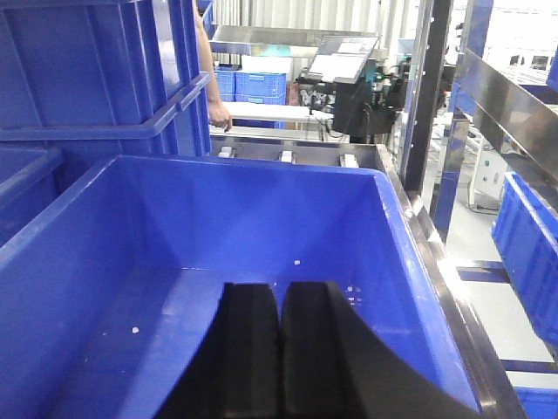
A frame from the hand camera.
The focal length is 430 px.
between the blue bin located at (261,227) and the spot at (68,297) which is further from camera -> the blue bin located at (261,227)
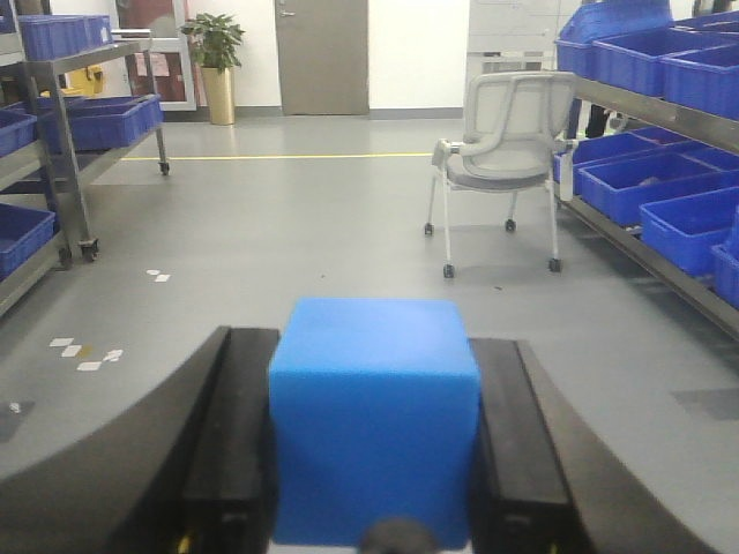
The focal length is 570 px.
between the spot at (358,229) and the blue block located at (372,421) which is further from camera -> the spot at (358,229)
